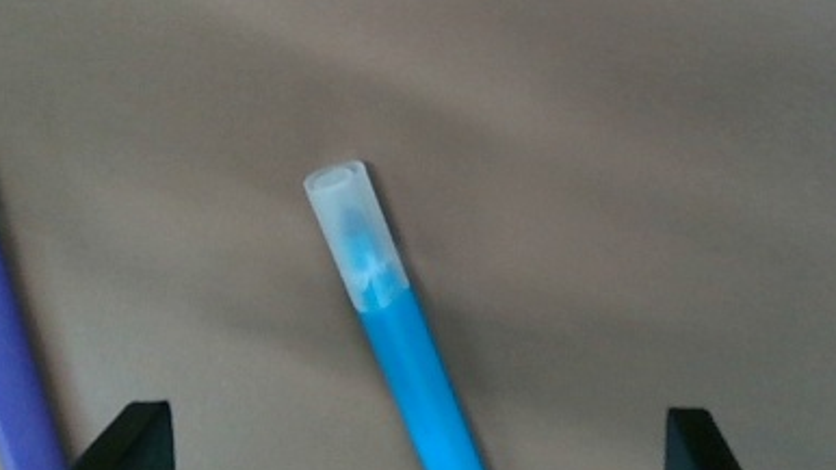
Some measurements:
Quick one: lateral offset from the jaws to the blue marker at (341,189)?
left: 2.3 cm
Tell me whether the jaws would still fall short of the blue marker at (341,189) once pushed 9 cm along their axis. Yes or no?
no
Work out whether, in its camera frame, the gripper shifts up or down to point straight at the blue marker at (341,189).
up
